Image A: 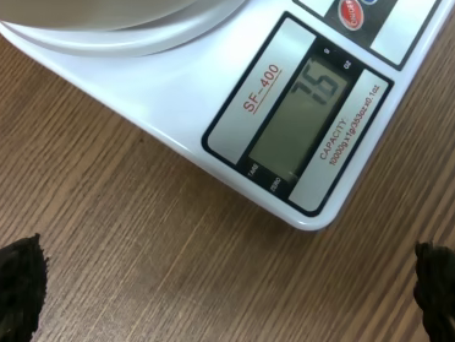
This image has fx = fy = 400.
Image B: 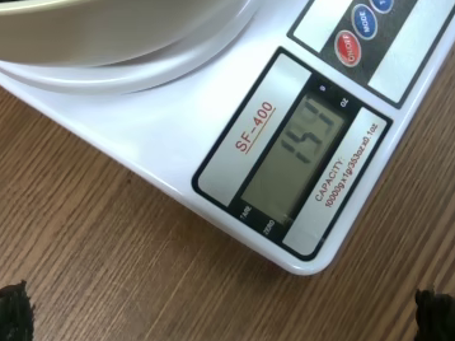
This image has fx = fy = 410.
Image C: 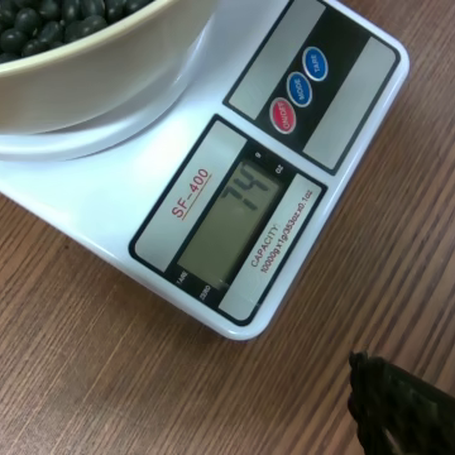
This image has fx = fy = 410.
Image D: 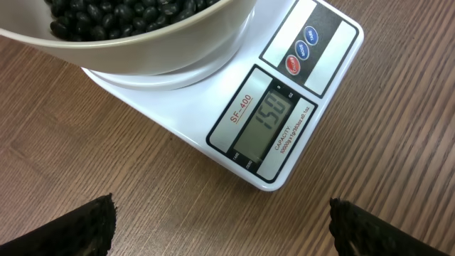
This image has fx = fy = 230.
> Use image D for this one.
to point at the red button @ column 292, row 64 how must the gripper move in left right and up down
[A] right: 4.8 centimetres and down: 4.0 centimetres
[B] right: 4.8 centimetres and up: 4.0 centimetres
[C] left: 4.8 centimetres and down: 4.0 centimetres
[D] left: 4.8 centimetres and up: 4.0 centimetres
B
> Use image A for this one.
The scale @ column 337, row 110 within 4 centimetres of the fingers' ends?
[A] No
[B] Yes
A
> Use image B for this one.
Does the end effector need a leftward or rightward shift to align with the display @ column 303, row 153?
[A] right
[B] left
A
